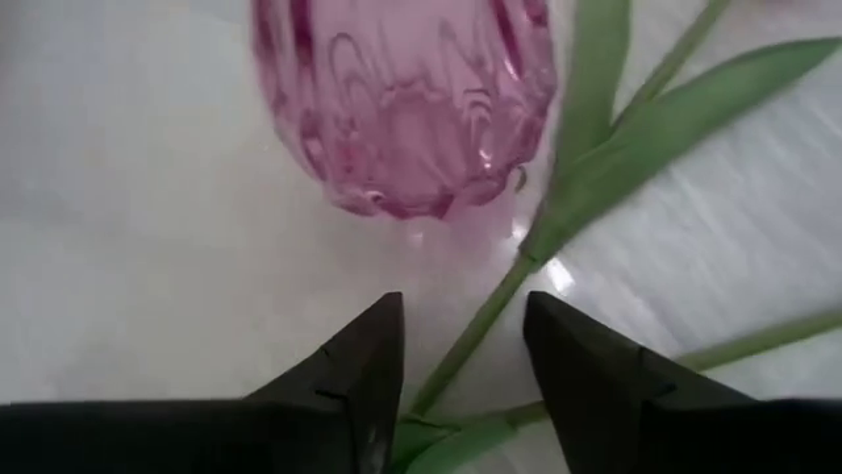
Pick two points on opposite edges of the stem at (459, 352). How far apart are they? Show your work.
Real size ≈ 4.5 cm
Endpoints: (415, 413), (528, 259)
Apparent size = √((528 - 415)² + (413 - 259)²) = 191 px
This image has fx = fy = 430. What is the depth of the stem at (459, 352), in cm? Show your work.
Distance = focal length × real size / apparent size = 430 × 4.5 / 191 = 10.1 cm
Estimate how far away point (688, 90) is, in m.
0.103
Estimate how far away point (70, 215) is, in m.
0.122
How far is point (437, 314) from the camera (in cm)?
10.4
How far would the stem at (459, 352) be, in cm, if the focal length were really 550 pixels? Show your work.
Distance = focal length × real size / apparent size = 550 × 4.5 / 191 = 13.0 cm
